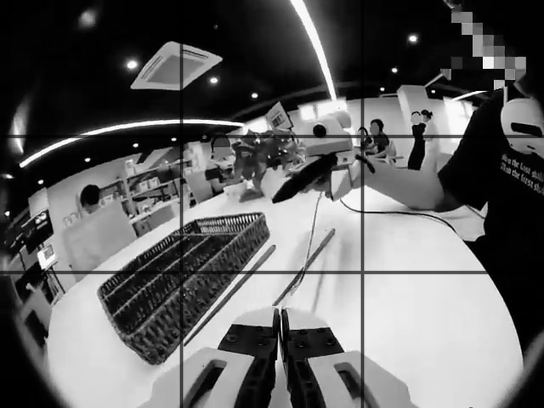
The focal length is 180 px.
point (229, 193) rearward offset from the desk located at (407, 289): 75.3 cm
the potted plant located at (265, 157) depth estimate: 69.5 cm
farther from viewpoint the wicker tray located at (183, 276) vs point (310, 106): Point (310, 106)
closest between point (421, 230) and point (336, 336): Point (336, 336)
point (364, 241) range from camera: 27.7 cm
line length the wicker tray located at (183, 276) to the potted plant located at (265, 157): 56.5 cm
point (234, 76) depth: 232.7 cm
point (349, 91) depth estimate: 358.5 cm
